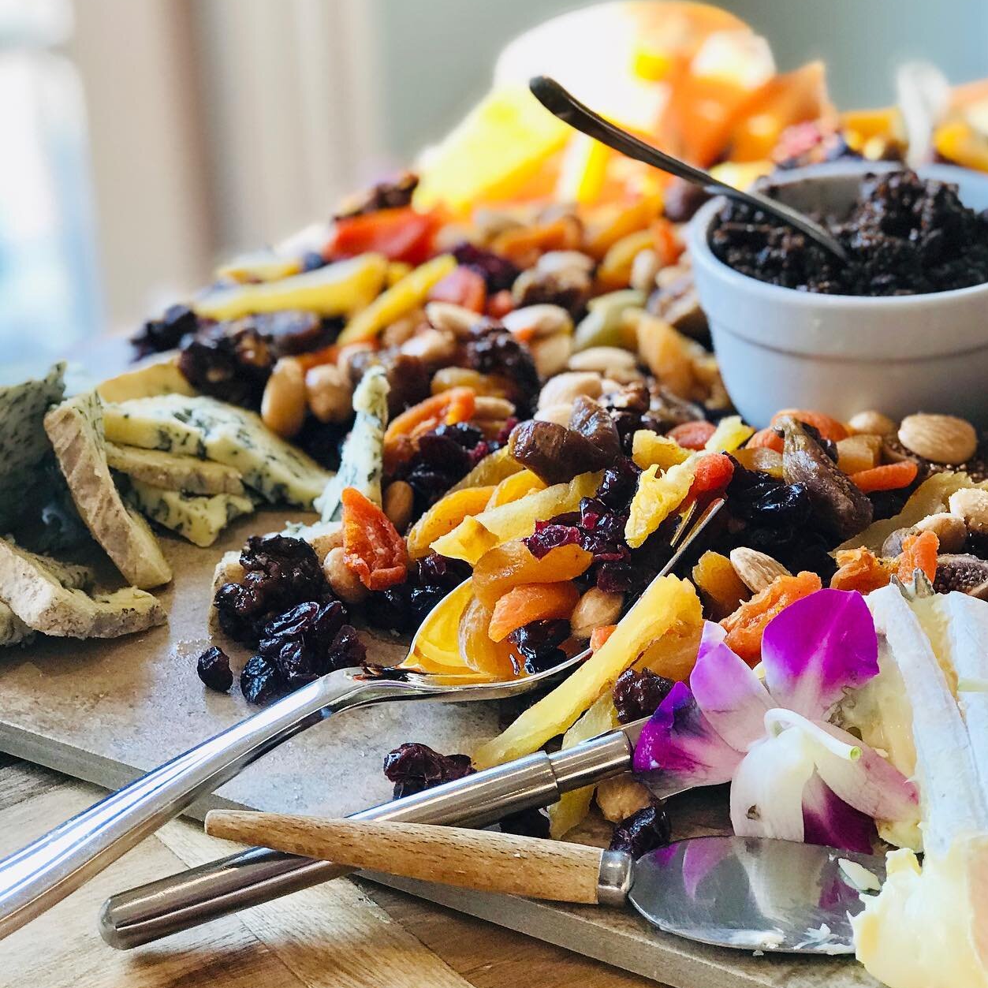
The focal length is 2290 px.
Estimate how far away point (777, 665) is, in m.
0.490
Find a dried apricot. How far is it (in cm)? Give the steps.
Pixel: (525, 569)
Opposite edges: (474, 579), (590, 557)
Size in the image = sqrt((590 - 474)^2 + (579 - 557)^2) = 118 px
Physical size ≈ 2.8 cm
Depth = focal length * physical size / size in the image = 2290 * 2.8 / 118 = 54.3 cm
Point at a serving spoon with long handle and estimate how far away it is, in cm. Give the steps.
Pixel: (671, 162)
Opposite edges: (529, 90), (845, 251)
Size in the image = sqrt((845 - 529)^2 + (251 - 90)^2) = 355 px
Physical size ≈ 9.3 cm
Depth = focal length * physical size / size in the image = 2290 * 9.3 / 355 = 60.0 cm
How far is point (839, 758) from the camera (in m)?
0.477
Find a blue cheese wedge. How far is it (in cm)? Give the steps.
Pixel: (218, 442)
Opposite edges: (107, 407), (326, 484)
Size in the image = sqrt((326 - 107)^2 + (484 - 407)^2) = 232 px
Physical size ≈ 6.4 cm
Depth = focal length * physical size / size in the image = 2290 * 6.4 / 232 = 63.2 cm
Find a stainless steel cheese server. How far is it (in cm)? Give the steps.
Pixel: (605, 878)
Opposite edges: (206, 827), (861, 905)
Size in the image = sqrt((861 - 206)^2 + (905 - 827)^2) = 660 px
Physical size ≈ 13.4 cm
Depth = focal length * physical size / size in the image = 2290 * 13.4 / 660 = 46.5 cm
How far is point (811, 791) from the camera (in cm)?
47.8
